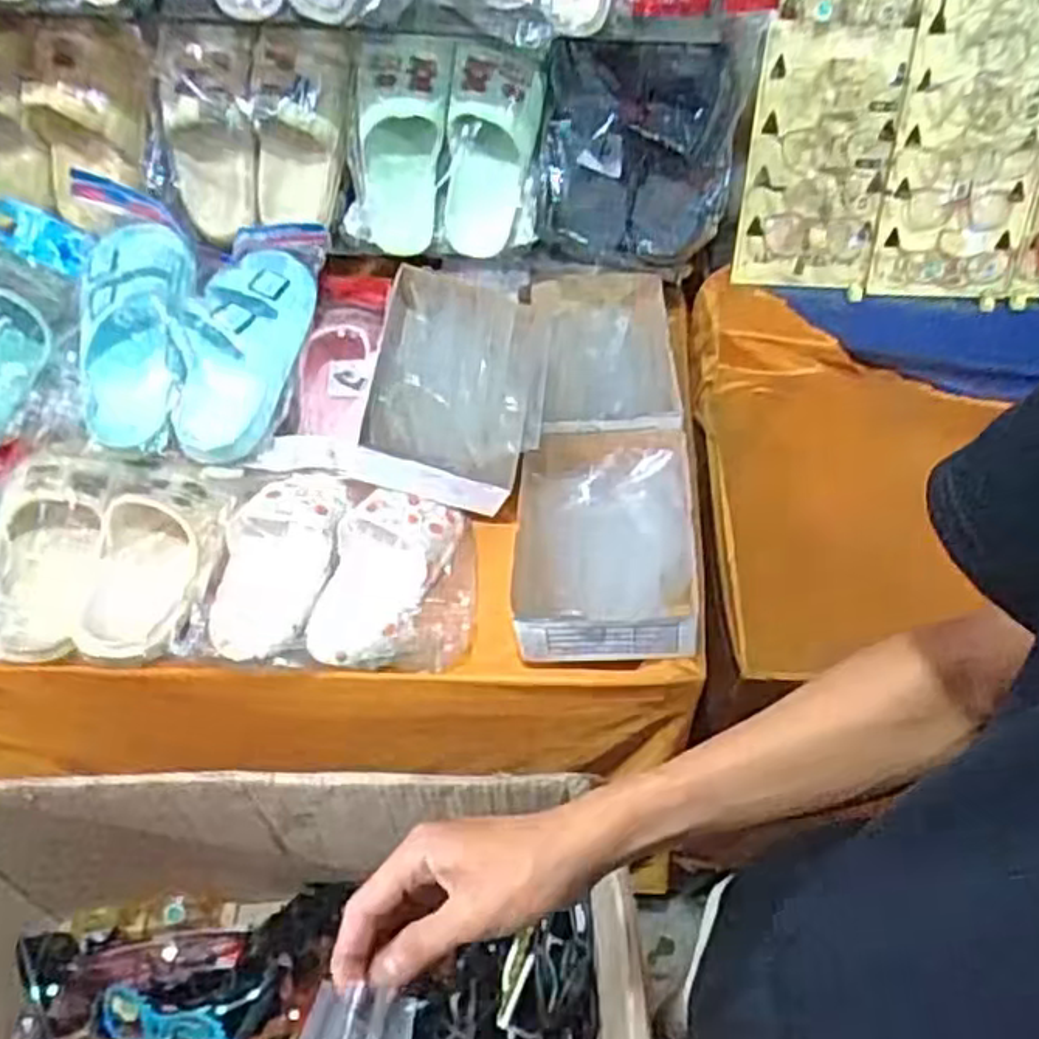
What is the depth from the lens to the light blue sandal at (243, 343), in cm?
94.7
